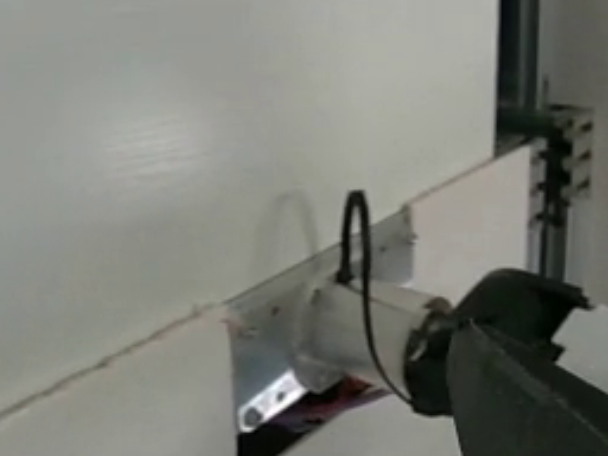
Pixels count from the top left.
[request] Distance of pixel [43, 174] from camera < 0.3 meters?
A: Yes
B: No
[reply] B
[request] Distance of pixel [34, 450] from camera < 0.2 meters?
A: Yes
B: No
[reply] B
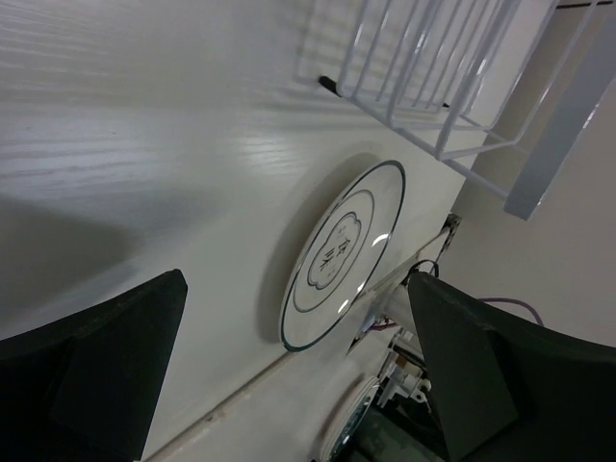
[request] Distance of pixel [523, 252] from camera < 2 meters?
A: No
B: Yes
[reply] B
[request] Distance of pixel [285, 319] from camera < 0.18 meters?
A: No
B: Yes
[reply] A
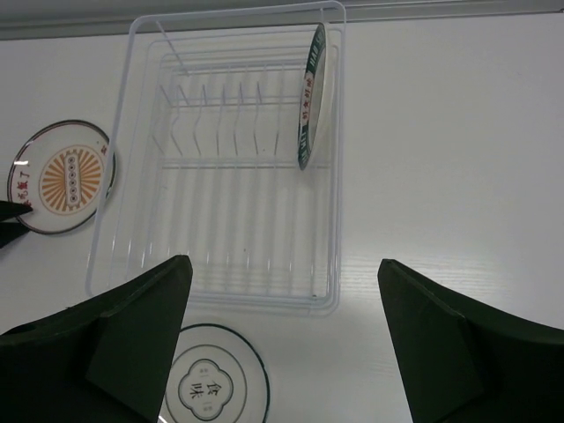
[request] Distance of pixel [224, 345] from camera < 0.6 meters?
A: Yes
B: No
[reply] A
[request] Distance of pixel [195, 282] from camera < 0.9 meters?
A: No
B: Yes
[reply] B
